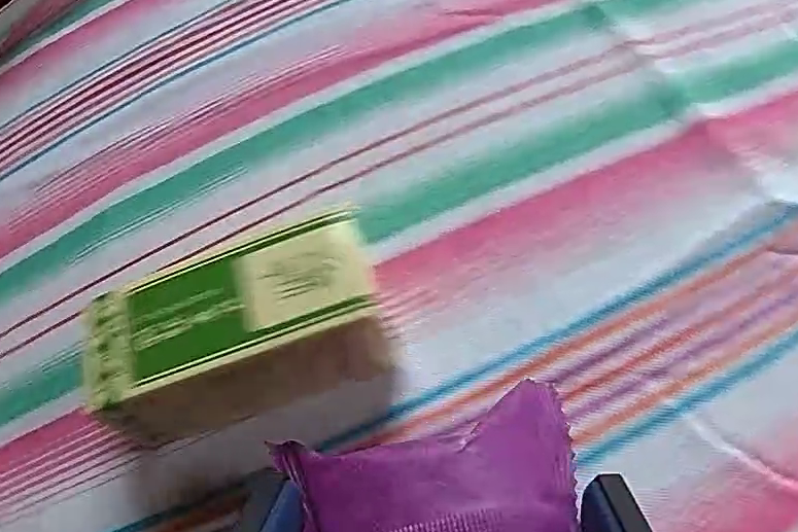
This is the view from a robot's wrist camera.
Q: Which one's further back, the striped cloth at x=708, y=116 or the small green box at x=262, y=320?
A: The striped cloth
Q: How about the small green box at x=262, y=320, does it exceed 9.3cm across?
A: No
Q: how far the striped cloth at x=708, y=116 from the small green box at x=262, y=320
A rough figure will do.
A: 0.14m
